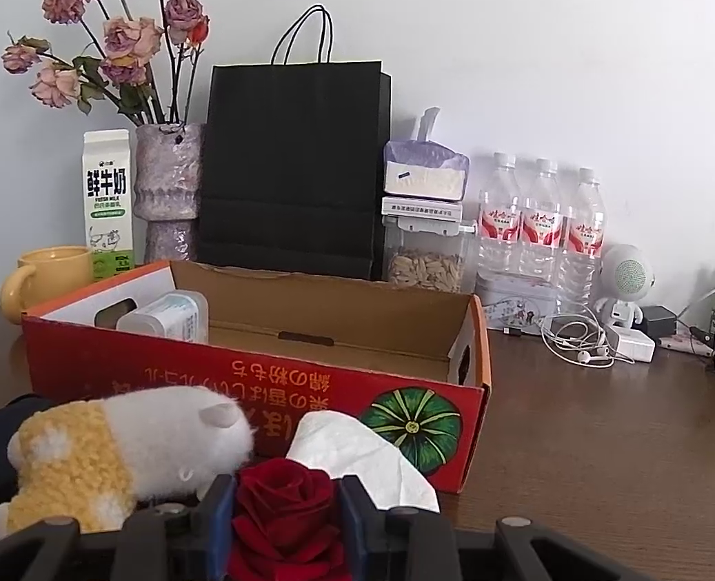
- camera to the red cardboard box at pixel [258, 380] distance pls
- It's about 29.1 cm away.
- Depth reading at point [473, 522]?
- It's 26.1 cm away.
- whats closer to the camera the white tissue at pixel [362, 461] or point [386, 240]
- The white tissue at pixel [362, 461], it seems.
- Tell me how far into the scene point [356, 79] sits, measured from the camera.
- Close to 63.1 cm.
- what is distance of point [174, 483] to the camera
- Its depth is about 21.0 cm.
